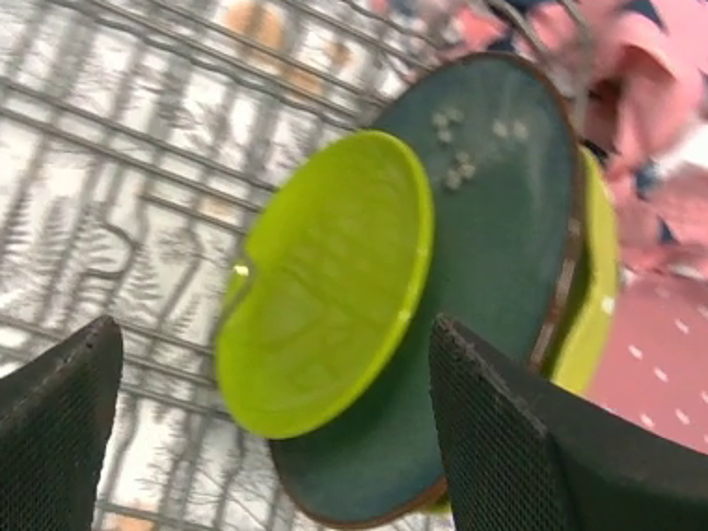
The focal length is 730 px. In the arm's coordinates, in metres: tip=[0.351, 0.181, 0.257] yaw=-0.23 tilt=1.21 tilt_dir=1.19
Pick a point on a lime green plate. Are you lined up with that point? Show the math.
Lime green plate: pixel (330, 271)
Going straight down, the gripper lands at: (98, 414)
Gap right in the picture ≈ 0.096 m
Gap up in the picture ≈ 0.066 m
Picture right, in the arm's axes = (cos(yaw), sin(yaw)) = (cos(-0.23), sin(-0.23)) = (0.974, -0.228)
Picture up, in the arm's axes = (-sin(yaw), cos(yaw)) = (0.228, 0.974)
Move = gap right × picture right + gap up × picture up = 0.096 × (0.974, -0.228) + 0.066 × (0.228, 0.974) = (0.109, 0.042) m
New position = tip + move = (0.351, 0.181) + (0.109, 0.042) = (0.460, 0.223) m
Distance to move = √(0.109² + 0.042²) = 0.117 m
Lined up (within 0.02 m)? 0.117 ≥ 0.02, so no
